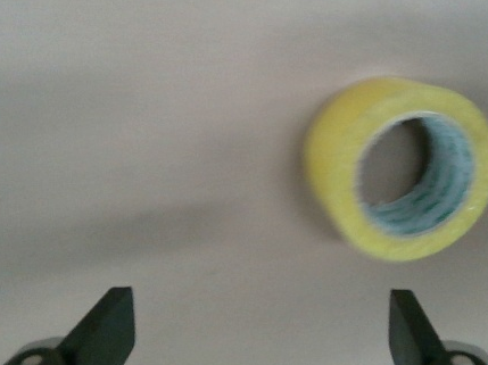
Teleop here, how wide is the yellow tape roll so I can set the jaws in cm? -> 10.7
